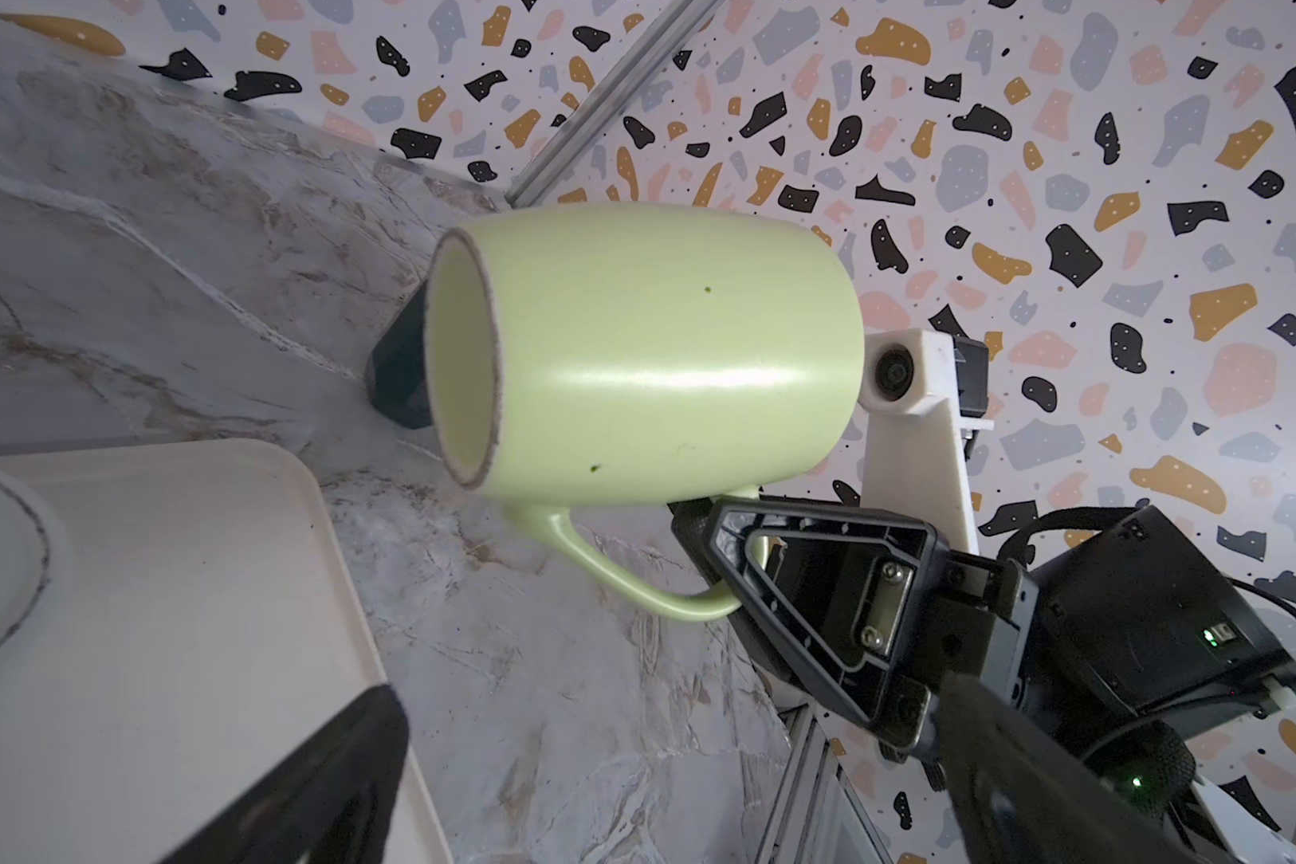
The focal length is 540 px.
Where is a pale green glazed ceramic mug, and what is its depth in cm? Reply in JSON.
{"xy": [645, 343], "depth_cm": 11.5}
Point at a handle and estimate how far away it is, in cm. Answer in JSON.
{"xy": [543, 523], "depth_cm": 13.1}
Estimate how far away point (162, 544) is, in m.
0.256
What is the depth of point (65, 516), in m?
0.236
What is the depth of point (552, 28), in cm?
56.0
